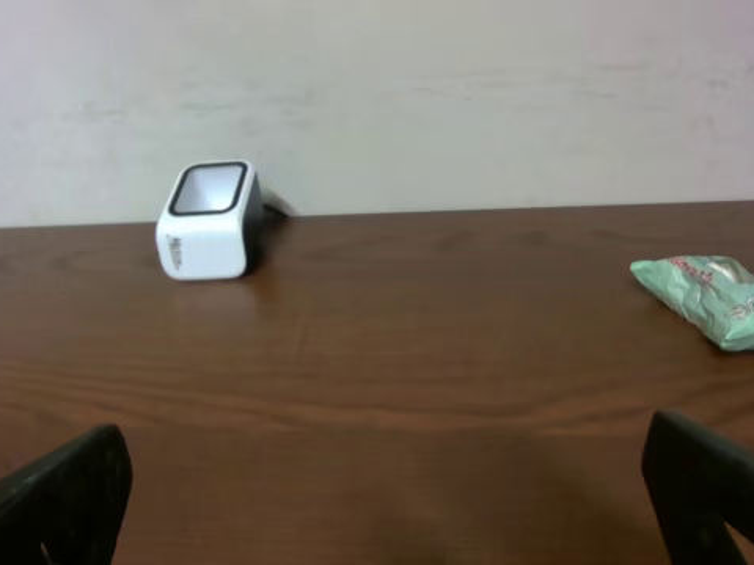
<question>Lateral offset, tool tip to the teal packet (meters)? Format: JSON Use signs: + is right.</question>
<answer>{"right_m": 0.250}</answer>
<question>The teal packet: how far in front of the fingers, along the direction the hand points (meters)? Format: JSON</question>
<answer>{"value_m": 0.230}</answer>
